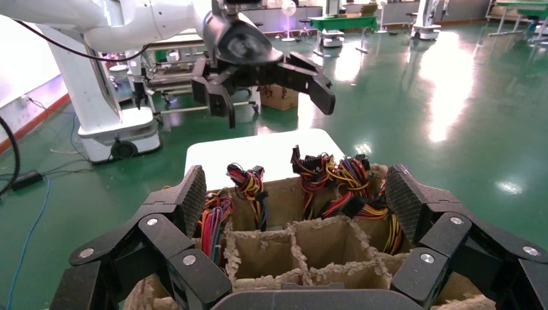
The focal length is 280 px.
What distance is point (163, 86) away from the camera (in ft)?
9.931

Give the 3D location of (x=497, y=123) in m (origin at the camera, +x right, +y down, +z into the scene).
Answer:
(2.379, -0.374, 3.000)

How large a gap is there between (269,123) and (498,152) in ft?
7.239

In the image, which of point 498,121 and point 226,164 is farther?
point 498,121

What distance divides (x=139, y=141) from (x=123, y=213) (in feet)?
2.843

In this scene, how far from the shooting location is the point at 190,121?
3407mm

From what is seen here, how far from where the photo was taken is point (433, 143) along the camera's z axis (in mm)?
2699

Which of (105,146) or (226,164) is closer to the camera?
(226,164)

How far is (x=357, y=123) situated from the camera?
10.284 ft

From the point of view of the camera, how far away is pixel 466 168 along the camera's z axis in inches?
92.25

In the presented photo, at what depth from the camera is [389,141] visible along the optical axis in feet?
9.068

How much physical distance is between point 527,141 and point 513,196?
101.8cm

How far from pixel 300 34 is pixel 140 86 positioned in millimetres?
5950

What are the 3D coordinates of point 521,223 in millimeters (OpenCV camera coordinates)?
(1593, 425, 1813)

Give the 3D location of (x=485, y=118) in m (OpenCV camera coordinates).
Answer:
(2.334, -0.438, 3.109)

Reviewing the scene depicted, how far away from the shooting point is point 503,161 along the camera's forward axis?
2.404 m

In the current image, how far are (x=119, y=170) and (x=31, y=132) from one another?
1.805 m

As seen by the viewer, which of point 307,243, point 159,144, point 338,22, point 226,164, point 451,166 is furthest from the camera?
point 338,22

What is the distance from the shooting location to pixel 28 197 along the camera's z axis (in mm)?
2303

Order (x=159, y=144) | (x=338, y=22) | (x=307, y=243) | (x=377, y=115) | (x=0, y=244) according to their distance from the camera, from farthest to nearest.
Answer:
(x=338, y=22)
(x=377, y=115)
(x=159, y=144)
(x=0, y=244)
(x=307, y=243)

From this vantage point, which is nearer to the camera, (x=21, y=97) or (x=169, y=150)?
(x=169, y=150)

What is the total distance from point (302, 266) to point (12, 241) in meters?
2.434

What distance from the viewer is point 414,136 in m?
2.826
